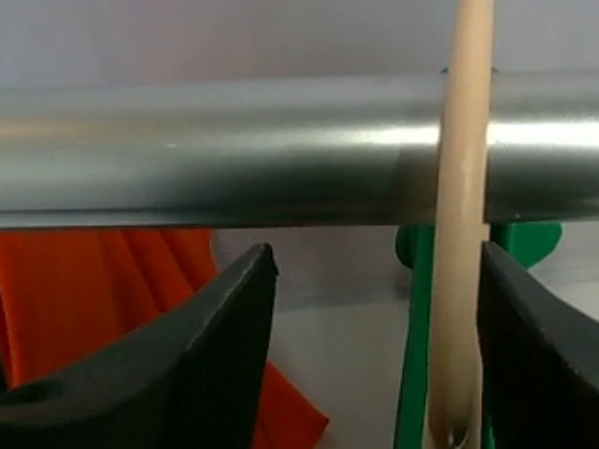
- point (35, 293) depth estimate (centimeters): 27.7
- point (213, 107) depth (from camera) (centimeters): 13.5
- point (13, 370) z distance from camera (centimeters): 25.3
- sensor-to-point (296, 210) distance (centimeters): 13.7
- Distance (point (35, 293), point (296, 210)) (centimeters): 17.2
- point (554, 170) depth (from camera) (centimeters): 12.6
